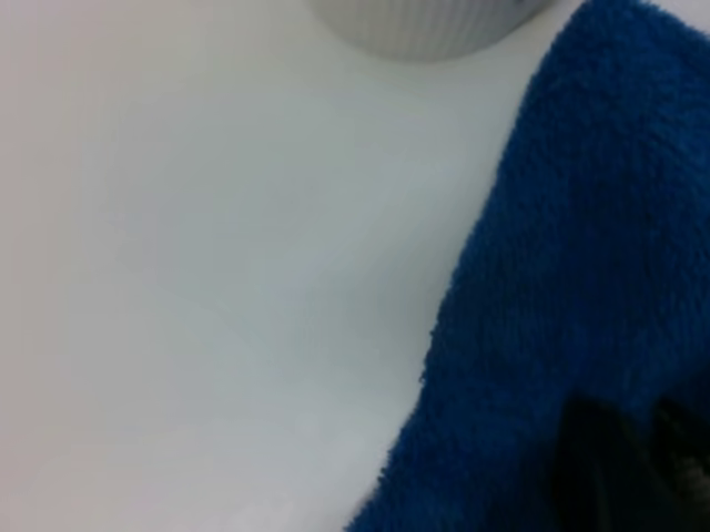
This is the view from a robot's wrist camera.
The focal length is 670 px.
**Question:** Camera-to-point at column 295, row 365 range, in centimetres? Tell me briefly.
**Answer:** 13.5 cm or so.

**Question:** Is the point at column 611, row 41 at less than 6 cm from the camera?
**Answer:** no

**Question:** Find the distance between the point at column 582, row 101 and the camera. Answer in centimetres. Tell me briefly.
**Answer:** Approximately 13.3 cm.

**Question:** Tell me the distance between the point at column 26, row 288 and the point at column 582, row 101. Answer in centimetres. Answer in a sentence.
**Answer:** My estimate is 11.8 cm.

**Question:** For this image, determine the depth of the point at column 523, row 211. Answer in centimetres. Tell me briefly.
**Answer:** Maybe 13.1 cm.

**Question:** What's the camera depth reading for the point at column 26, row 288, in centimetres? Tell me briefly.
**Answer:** 14.0 cm.

